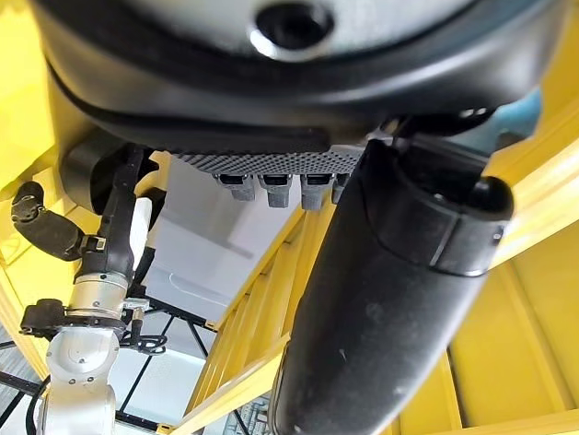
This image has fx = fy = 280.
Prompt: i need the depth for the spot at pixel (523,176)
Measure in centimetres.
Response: 16.6cm.

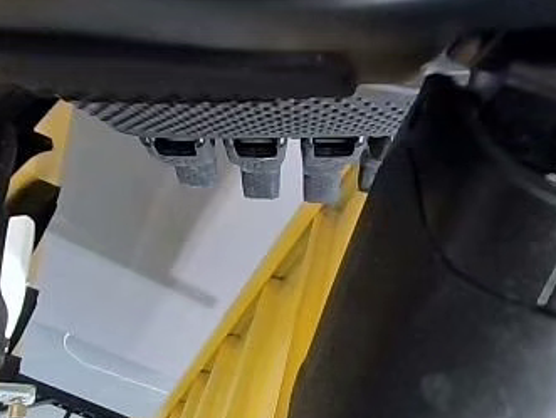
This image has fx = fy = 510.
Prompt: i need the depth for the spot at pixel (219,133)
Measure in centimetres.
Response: 9.2cm.

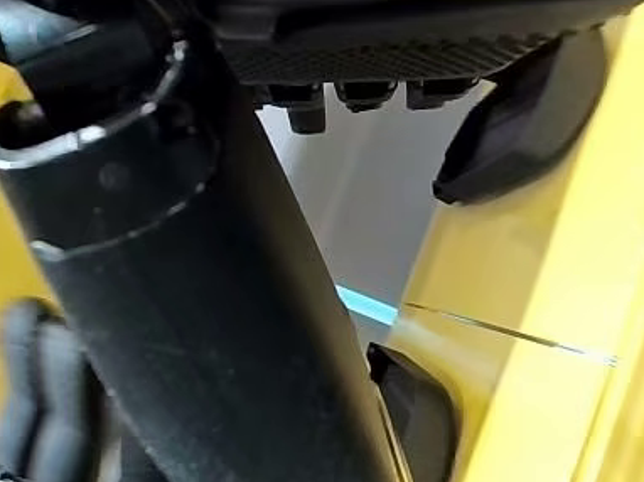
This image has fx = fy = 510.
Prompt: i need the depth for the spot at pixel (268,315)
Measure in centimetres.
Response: 6.5cm.

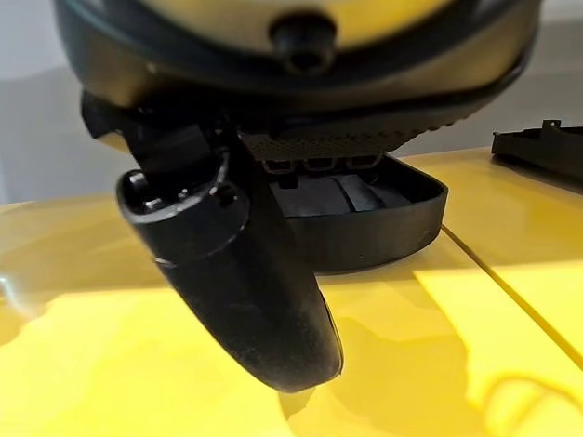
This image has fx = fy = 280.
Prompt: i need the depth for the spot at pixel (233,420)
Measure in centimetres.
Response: 10.0cm.

